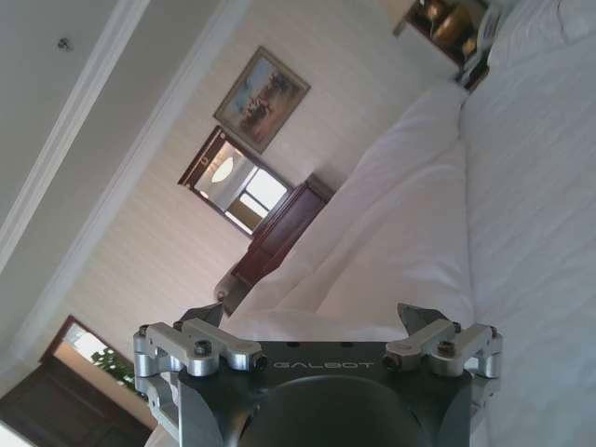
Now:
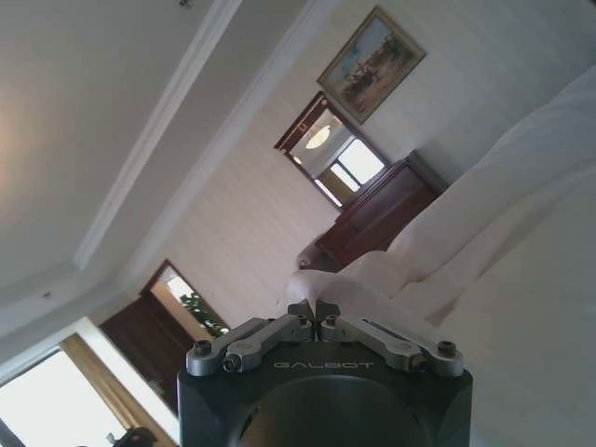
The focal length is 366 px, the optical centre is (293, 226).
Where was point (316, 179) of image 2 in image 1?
[225, 211]
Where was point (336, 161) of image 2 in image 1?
[244, 191]
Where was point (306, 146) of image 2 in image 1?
[212, 180]
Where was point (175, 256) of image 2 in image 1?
[80, 310]
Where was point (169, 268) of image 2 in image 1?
[74, 325]
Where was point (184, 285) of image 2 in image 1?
[95, 341]
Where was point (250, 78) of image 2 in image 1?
[145, 117]
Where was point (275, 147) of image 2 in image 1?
[179, 183]
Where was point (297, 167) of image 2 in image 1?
[204, 201]
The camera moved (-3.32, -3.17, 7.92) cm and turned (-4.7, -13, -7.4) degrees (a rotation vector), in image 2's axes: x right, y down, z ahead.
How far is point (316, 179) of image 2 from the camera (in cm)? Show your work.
In image 1: (225, 211)
Lens distortion: small
With the camera's turn undone = (225, 211) rotated by (4.7, 13, 7.4) degrees = (313, 178)
Parallax in x = 313 - 316 = -3 px, too small to triangulate
Depth by eye ~ 369.3 cm
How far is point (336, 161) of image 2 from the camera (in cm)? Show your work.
In image 1: (244, 191)
Lens distortion: small
With the camera's turn undone = (244, 191) rotated by (4.7, 13, 7.4) degrees = (334, 160)
Parallax in x = 334 - 336 = -2 px, too small to triangulate
Depth by eye ~ 356.5 cm
